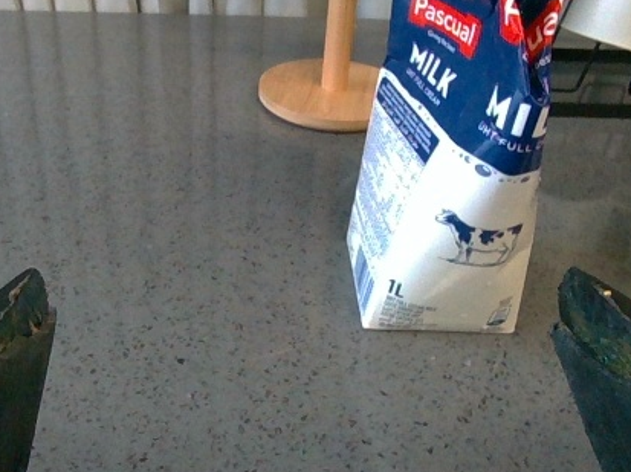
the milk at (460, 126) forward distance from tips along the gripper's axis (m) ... 0.130
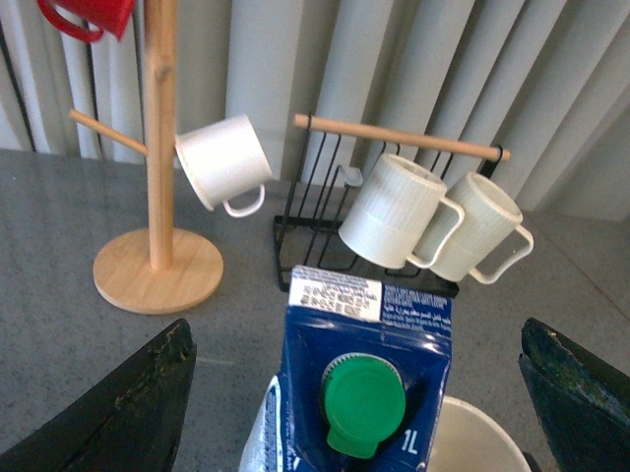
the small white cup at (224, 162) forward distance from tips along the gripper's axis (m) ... 0.248
